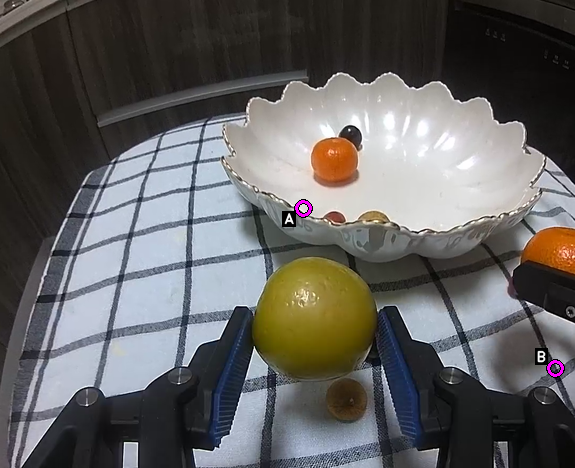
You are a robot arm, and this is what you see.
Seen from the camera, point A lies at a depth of 28 centimeters.
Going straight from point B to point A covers 23 centimeters.
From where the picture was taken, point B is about 14 centimeters away.
